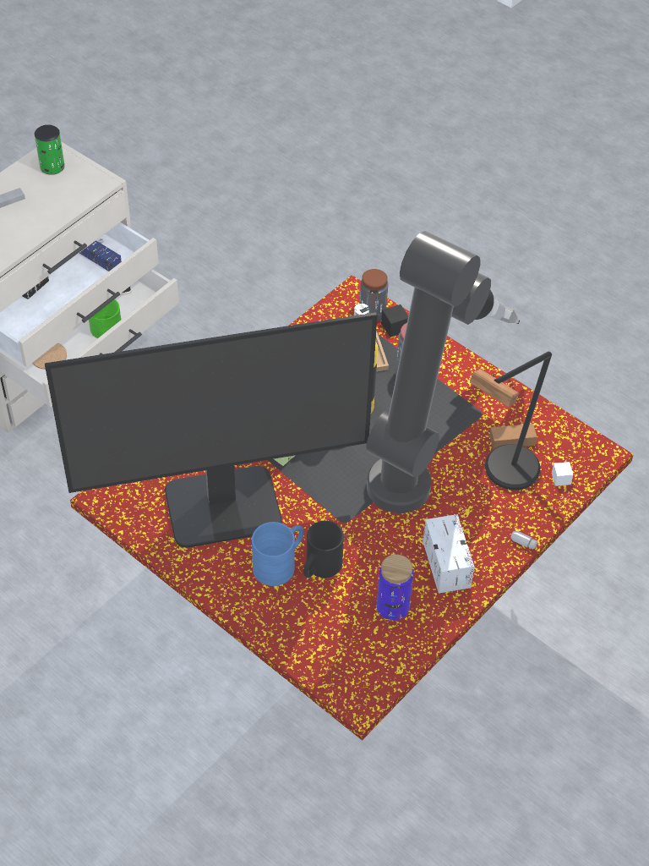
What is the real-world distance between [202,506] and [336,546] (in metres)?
0.322

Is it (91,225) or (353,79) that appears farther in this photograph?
(353,79)

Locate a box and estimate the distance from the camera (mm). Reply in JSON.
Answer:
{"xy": [448, 553], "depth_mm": 2888}

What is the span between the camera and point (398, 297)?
4498mm

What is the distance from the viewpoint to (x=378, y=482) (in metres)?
3.045

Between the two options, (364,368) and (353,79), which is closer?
(364,368)

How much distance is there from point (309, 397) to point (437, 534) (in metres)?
0.376

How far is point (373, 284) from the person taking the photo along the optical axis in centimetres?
328.6

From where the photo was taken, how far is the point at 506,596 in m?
3.831

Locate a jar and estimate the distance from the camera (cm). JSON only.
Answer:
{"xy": [395, 587], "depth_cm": 278.4}

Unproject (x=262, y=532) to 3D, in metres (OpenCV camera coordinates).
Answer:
(-0.121, 0.194, 2.908)

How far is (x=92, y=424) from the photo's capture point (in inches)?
108.15

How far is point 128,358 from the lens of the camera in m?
2.630

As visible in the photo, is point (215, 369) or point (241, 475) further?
point (241, 475)

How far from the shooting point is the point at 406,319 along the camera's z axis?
10.901 ft

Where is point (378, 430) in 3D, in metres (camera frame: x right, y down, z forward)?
(0.106, -0.006, 2.929)

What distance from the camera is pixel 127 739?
3.556 m

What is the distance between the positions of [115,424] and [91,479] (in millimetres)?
163

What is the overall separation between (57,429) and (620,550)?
1772 millimetres
